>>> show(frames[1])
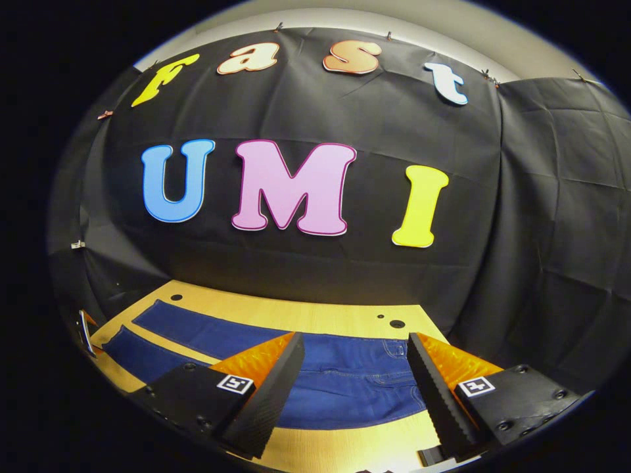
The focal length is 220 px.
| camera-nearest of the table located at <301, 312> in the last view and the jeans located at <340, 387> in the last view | jeans |
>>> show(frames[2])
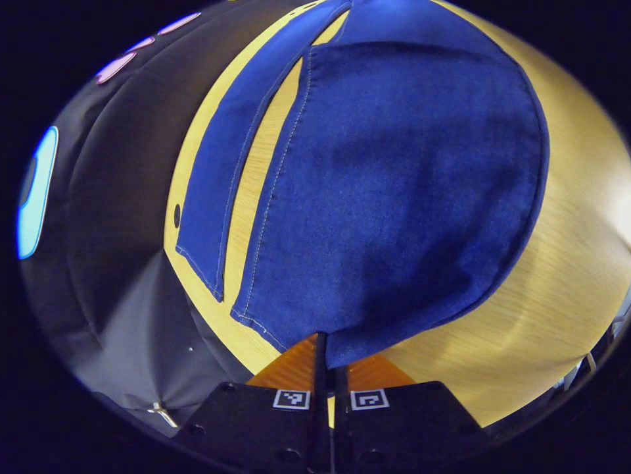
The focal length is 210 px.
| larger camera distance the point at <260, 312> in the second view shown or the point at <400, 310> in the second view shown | point at <260, 312> in the second view shown |
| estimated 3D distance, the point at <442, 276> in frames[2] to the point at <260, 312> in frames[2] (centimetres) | 16 |
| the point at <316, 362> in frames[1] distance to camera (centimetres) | 43 |
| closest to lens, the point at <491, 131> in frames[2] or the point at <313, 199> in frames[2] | point at <491, 131> in frames[2] |
